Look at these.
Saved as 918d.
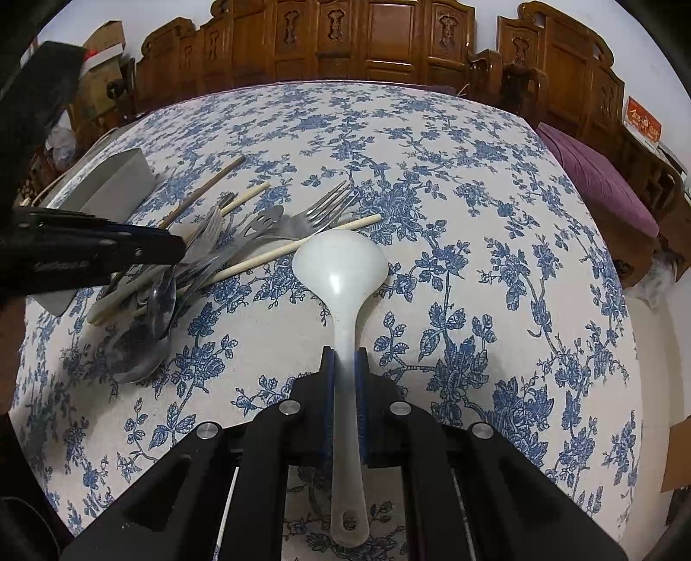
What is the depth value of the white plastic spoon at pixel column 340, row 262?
0.144 m
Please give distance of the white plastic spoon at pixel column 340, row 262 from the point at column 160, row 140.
0.488 m
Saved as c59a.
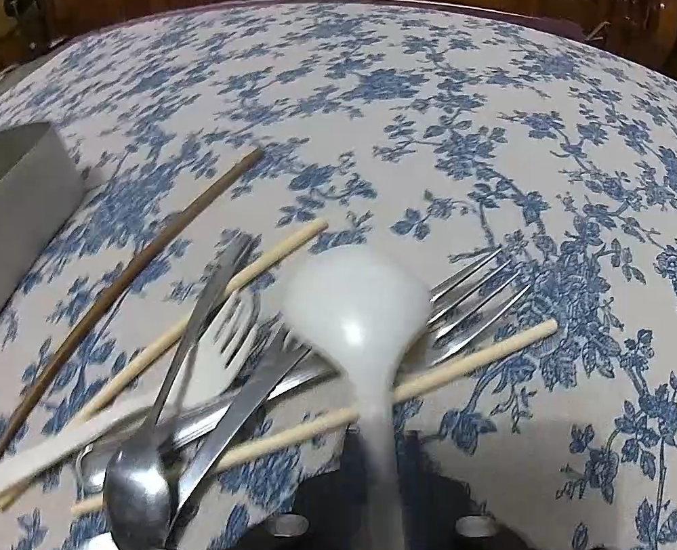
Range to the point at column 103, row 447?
0.127 m
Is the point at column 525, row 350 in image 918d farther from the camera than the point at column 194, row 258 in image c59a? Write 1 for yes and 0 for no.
0
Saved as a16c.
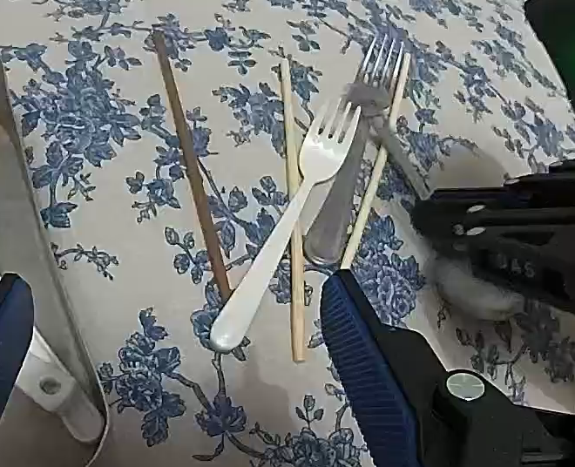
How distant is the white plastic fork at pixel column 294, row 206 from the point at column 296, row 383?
0.089 m
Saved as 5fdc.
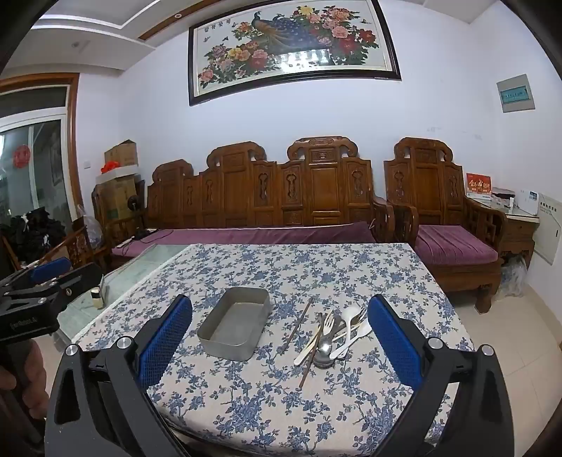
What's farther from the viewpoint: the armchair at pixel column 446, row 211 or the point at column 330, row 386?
the armchair at pixel column 446, row 211
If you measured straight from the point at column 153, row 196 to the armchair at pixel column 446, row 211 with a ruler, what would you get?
2.653 m
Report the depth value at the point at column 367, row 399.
0.276 m
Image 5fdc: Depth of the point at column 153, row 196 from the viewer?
1.933 m
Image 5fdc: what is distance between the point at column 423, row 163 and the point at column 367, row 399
1.600 m
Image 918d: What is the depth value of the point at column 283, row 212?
0.196 m
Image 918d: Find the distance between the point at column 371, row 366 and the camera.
0.129 m
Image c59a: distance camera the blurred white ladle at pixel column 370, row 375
0.126 m
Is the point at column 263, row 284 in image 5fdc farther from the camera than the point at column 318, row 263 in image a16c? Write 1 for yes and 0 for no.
1
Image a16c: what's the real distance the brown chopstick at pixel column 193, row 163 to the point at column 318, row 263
0.081 m
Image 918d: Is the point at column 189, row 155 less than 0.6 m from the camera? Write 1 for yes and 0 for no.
1
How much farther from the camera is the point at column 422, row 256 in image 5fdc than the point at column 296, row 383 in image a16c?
0.690 m
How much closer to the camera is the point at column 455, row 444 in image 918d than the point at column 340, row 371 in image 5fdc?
0.283 m
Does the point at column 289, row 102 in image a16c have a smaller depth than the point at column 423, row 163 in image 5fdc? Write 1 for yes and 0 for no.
1
